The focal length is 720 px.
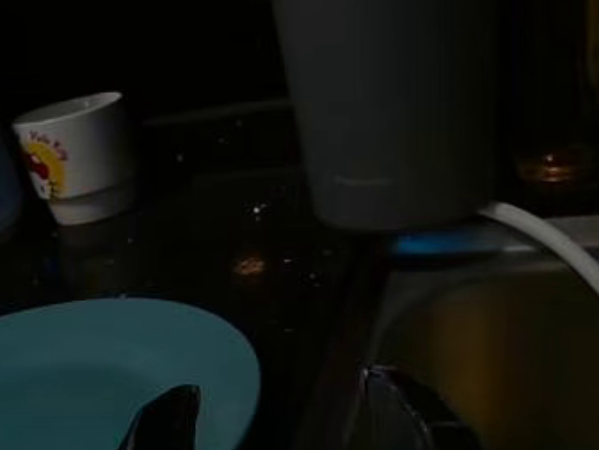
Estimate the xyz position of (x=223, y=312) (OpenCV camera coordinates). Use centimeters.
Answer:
(-3.8, 4.3, 35.1)

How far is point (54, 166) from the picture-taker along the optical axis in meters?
0.491

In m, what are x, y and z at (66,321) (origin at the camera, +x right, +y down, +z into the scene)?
(-0.112, 0.045, 0.330)

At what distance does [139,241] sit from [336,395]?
212 millimetres

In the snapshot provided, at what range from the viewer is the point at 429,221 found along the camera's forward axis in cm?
40.0

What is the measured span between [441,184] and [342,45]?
0.296 ft

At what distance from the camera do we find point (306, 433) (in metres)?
0.265

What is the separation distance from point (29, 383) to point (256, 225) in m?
0.191

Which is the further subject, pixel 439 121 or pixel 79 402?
pixel 439 121

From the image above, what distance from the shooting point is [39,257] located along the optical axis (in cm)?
47.1

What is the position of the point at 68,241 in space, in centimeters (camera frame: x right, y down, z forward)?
(-16.3, 1.0, 48.8)

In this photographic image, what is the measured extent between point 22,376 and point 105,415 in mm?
70

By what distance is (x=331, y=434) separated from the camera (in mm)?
281

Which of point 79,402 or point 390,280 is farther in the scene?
point 390,280

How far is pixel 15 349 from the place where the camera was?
322mm

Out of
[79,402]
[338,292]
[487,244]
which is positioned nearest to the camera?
[79,402]

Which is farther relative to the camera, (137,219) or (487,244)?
(137,219)

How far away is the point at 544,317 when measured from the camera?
400 mm

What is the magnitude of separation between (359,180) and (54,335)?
180 millimetres

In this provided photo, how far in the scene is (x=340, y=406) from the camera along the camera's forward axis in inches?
11.83

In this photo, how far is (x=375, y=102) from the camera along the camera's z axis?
1.228 ft

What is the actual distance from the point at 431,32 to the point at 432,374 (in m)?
0.176

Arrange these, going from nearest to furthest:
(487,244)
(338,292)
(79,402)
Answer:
1. (79,402)
2. (338,292)
3. (487,244)
